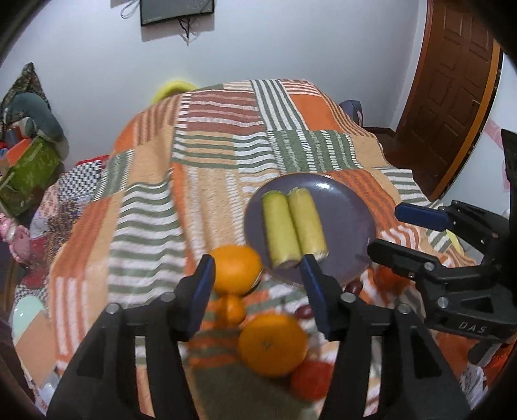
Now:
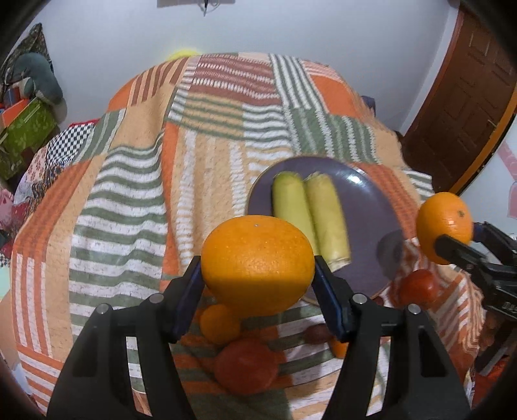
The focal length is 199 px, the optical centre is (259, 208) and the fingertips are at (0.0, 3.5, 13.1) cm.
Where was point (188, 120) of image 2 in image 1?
[190, 157]
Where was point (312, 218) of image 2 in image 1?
[294, 225]
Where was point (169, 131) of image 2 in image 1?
[176, 170]
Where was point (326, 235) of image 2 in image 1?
[306, 237]
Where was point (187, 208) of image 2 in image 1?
[198, 229]
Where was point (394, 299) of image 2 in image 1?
[375, 282]
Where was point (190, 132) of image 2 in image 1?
[193, 168]
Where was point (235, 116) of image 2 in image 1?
[227, 147]
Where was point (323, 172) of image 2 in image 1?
[302, 187]
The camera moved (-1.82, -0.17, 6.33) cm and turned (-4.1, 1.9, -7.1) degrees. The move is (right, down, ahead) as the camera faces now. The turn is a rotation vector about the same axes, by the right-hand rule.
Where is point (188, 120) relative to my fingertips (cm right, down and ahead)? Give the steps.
Same point in image 1: (190, 157)
Lens distortion: too large to triangulate
Depth ≈ 25.5 cm
Right of the camera ≈ -10.2 cm
Down from the camera ≈ -12.7 cm
Offset = (right, down, depth) - fingertips = (-10.2, -12.7, 25.5) - (0.0, 3.5, 13.1) = (-10.2, -16.2, 12.4) cm
Would the fingertips close on that exact spot? no
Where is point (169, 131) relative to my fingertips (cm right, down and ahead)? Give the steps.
Same point in image 1: (176, 170)
Lens distortion: too large to triangulate
Depth ≈ 22.0 cm
Right of the camera ≈ -11.3 cm
Down from the camera ≈ -9.7 cm
Offset = (right, down, depth) - fingertips = (-11.3, -9.7, 22.0) - (0.0, 3.5, 13.1) = (-11.3, -13.2, 8.9) cm
Would the fingertips close on that exact spot? no
